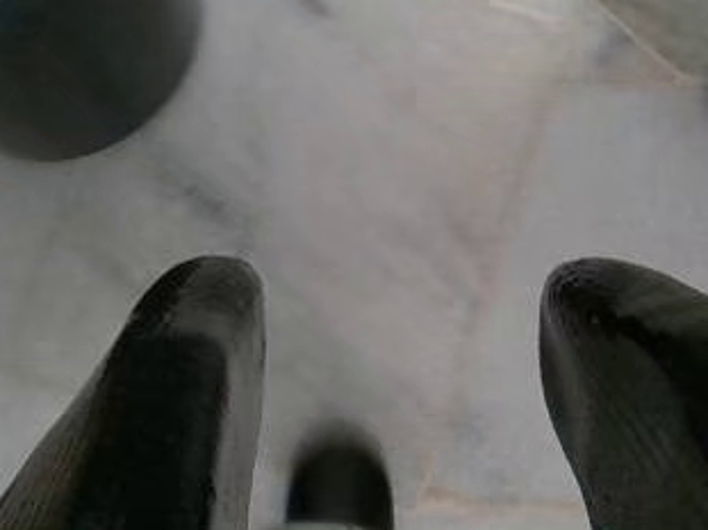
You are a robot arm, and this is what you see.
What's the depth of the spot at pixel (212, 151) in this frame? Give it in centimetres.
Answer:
Depth: 67.0 centimetres.
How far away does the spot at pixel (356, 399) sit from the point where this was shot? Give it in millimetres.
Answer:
646 millimetres.
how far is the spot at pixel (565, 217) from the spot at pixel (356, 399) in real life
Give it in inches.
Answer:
Just about 7.6 inches.
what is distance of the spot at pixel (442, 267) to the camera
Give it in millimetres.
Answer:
It's 655 millimetres away.
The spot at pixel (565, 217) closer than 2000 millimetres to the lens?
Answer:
Yep
